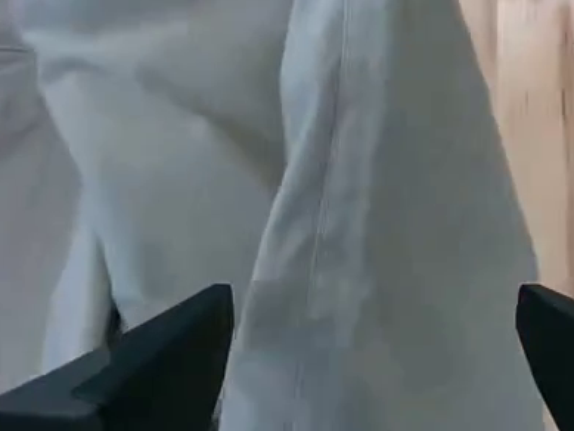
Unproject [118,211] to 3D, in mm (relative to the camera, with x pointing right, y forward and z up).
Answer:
(-57, 170, 1)

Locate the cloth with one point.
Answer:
(372, 245)

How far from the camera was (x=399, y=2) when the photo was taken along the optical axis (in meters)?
0.120

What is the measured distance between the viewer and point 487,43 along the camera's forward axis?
274 mm

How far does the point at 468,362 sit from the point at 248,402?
66 millimetres

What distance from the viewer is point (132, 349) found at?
0.074 metres

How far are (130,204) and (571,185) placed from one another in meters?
0.200

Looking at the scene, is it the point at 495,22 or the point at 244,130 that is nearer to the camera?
the point at 244,130

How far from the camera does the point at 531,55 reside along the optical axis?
266 mm

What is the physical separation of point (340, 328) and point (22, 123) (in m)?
0.223

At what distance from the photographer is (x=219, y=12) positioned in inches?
6.92

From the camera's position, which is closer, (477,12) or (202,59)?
(202,59)

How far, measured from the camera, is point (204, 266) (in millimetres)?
168

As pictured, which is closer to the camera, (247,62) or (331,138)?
(331,138)

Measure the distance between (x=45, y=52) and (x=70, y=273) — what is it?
3.55 inches

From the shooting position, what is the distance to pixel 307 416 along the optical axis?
4.69 inches

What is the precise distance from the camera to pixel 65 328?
0.202 meters

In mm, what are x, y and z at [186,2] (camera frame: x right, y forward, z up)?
(-36, 177, 77)
